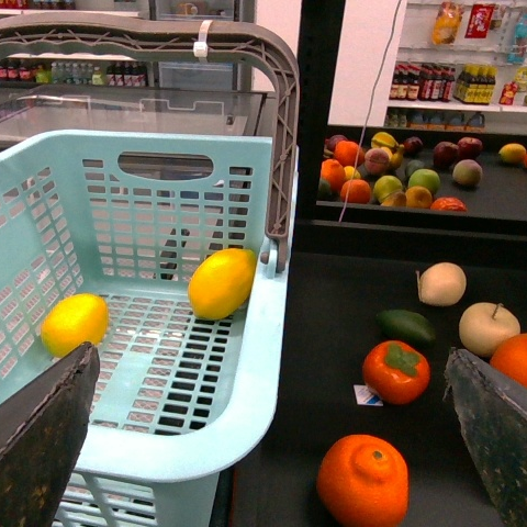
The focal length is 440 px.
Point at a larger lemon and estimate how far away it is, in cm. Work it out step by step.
Pixel: (76, 321)
Endpoints: (41, 336), (108, 310)
Apparent size = sqrt((108 - 41)**2 + (336 - 310)**2) = 72 px
Physical size ~ 6.7 cm
Distance = focal length * physical size / apparent size = 440 * 6.7 / 72 = 40.9 cm
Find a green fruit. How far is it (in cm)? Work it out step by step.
Pixel: (401, 324)
Endpoints: (375, 317), (435, 336)
Apparent size = sqrt((435 - 375)**2 + (336 - 317)**2) = 63 px
Physical size ~ 9.2 cm
Distance = focal length * physical size / apparent size = 440 * 9.2 / 63 = 64.3 cm
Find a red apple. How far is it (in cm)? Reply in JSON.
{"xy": [469, 145], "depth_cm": 145.4}
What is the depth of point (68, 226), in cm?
49.5
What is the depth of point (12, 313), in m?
0.405
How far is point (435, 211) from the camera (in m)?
0.971
